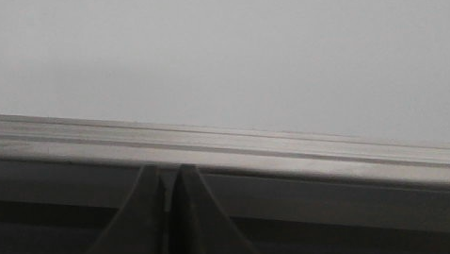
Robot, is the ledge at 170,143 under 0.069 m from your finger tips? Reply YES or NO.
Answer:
NO.
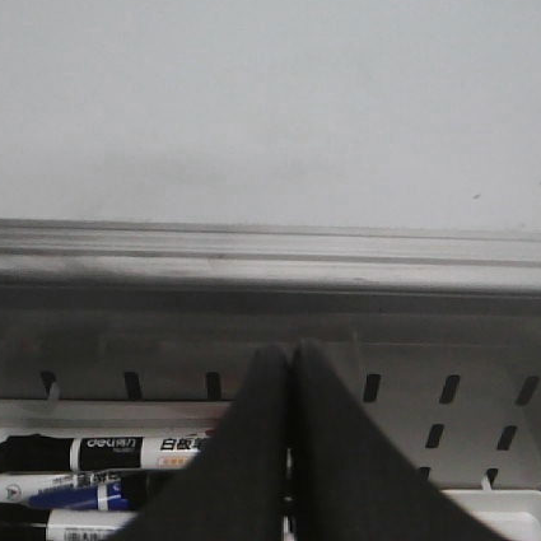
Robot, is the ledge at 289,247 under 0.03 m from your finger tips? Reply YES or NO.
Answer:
NO.
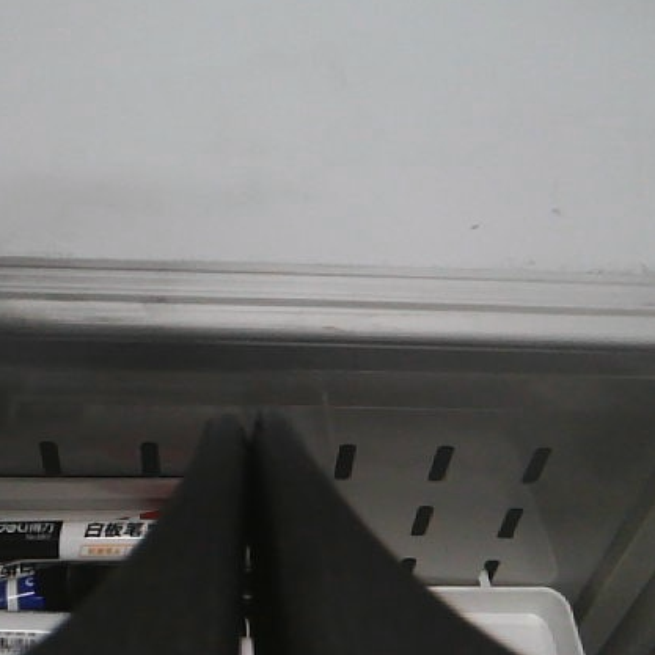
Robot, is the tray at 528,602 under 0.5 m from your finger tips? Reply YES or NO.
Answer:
YES.
